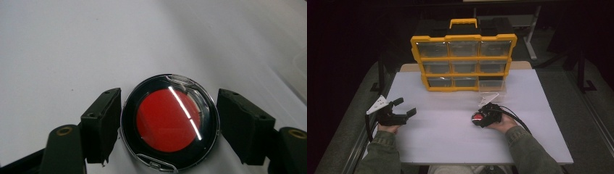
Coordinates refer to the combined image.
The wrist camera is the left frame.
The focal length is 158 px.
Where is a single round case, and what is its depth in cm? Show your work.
Position in the image: (170, 121)
Edges: (125, 101), (213, 145)
Size in pixels = √((213 − 125)² + (145 − 101)²) = 98 px
True size ≈ 5.8 cm
Distance = focal length × true size ÷ size in pixels = 158 × 5.8 ÷ 98 = 9.4 cm
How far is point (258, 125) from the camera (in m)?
0.060
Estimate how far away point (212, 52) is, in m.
0.127
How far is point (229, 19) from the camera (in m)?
0.140
